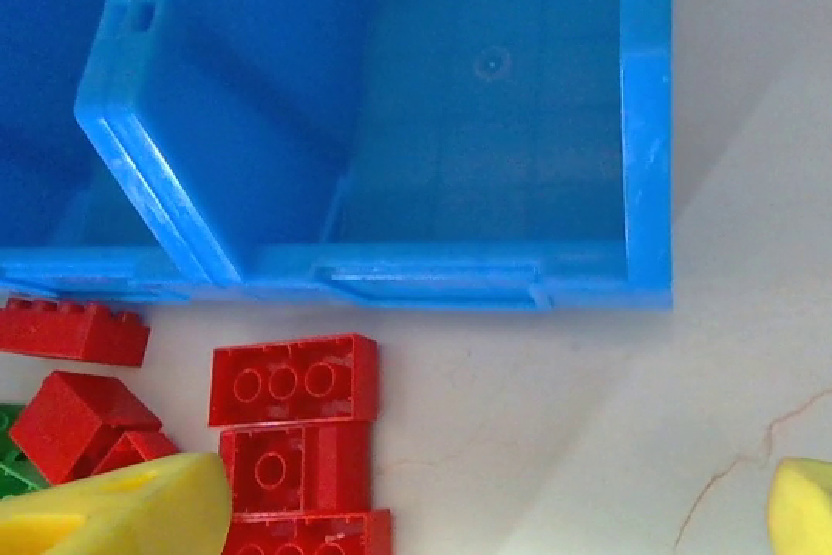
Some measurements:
Viewing the camera frame through a mirror by mistake, on which side of the gripper would the long red lego at 78,415 seem to be, right or left? Format: JSON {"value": "right"}
From the wrist camera's view, on which side of the gripper, right or left, could another object sit while sharing the long red lego at 78,415's side? Format: JSON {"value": "left"}
